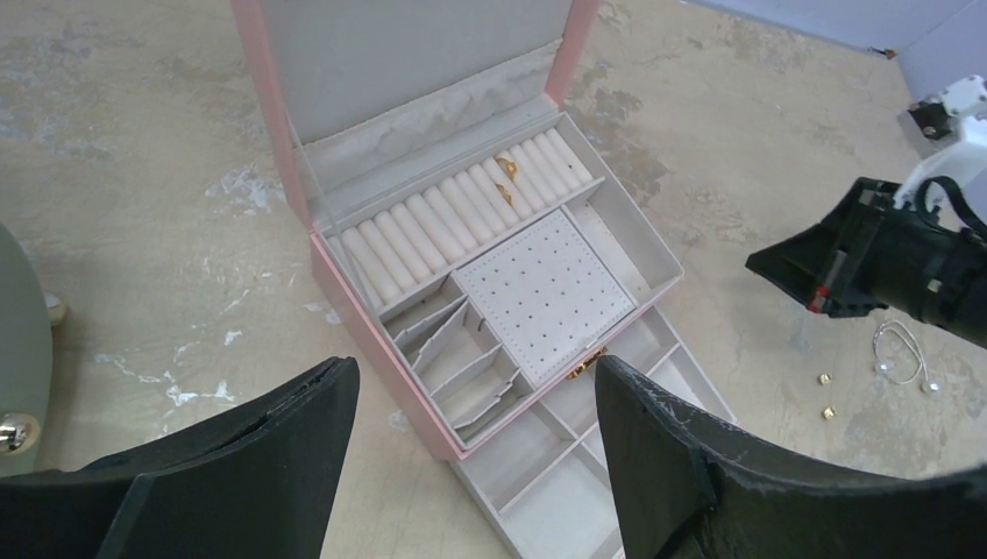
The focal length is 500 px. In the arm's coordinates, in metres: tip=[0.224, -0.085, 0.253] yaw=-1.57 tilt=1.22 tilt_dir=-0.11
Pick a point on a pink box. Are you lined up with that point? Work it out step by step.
Pink box: at (495, 264)
Spot straight below the gripper: (388, 434)
Error right in the image ≈ 0.057 m
Error up in the image ≈ 0.111 m
Image right, in the arm's axes = (cos(yaw), sin(yaw)) = (cos(-1.57), sin(-1.57)) = (0.001, -1.000)
Image up, in the arm's axes = (-sin(yaw), cos(yaw)) = (1.000, 0.001)
Move = error right × image right + error up × image up = 0.057 × (0.001, -1.000) + 0.111 × (1.000, 0.001) = (0.111, -0.057) m
Target = tip + move = (0.224, -0.085) + (0.111, -0.057) = (0.335, -0.142) m
Distance to move = √(0.111² + (-0.057)²) = 0.125 m
Lined up (within 0.02 m)? 0.125 ≥ 0.02, so no
